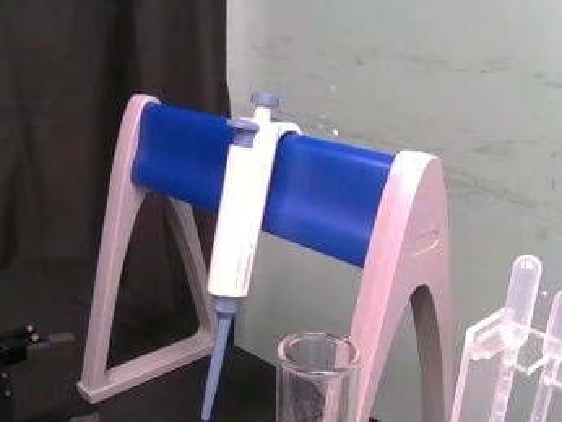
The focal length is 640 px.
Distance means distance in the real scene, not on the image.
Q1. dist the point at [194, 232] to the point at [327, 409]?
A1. 0.500 metres

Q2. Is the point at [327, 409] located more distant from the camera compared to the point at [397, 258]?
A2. no

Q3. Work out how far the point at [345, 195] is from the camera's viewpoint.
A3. 0.399 metres

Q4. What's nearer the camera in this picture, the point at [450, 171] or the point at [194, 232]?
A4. the point at [194, 232]

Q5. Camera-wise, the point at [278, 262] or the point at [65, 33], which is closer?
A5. the point at [65, 33]

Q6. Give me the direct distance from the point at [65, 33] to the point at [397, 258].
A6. 0.616 metres

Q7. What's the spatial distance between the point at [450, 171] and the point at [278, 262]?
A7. 0.336 metres

